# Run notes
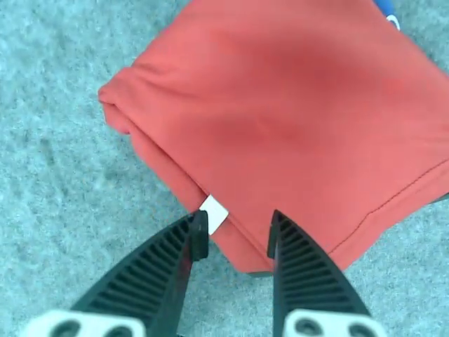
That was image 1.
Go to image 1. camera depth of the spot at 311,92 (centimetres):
16.0
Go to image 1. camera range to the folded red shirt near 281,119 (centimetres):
15.9
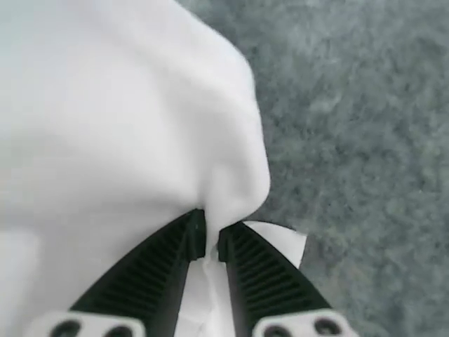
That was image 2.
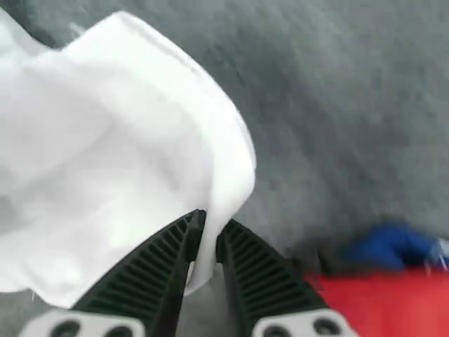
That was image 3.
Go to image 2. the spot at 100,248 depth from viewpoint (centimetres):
13.4
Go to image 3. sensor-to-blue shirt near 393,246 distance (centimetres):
24.3
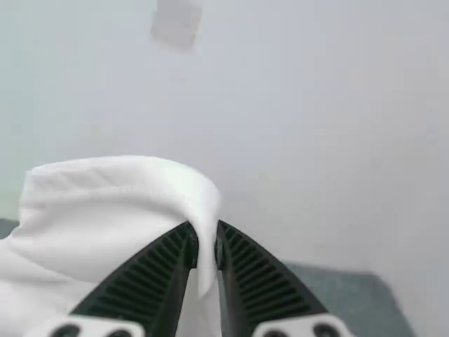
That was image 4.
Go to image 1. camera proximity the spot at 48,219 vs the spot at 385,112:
spot at 385,112
